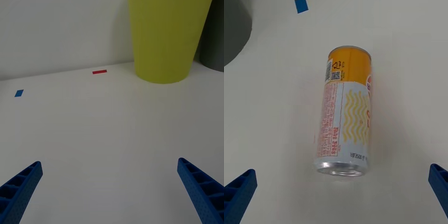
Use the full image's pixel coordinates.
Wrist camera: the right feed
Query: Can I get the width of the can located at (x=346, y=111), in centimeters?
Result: 5.0 cm
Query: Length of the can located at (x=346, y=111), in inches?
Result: 5.5 in
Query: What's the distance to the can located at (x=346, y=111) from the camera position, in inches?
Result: 9.0 in
